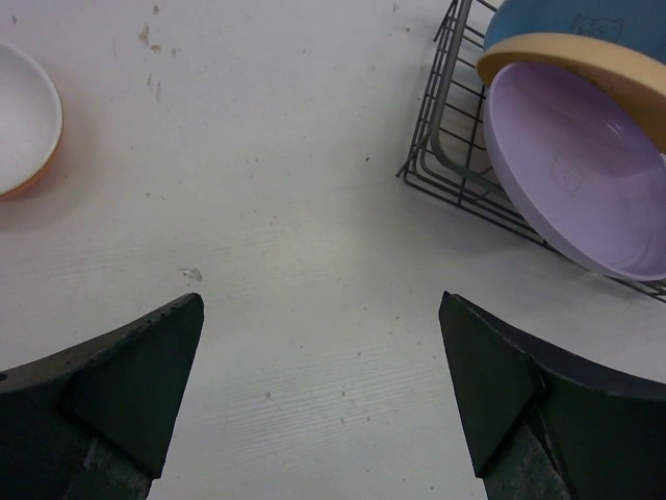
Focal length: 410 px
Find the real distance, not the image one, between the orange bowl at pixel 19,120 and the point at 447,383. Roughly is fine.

43 cm

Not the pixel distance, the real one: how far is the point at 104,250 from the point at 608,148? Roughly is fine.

43 cm

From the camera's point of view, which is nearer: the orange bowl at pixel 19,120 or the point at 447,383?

the orange bowl at pixel 19,120

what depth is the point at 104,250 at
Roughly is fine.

31 cm

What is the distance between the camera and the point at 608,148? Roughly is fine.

35 cm

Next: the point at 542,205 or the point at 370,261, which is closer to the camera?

the point at 542,205

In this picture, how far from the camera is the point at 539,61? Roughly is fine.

33 cm

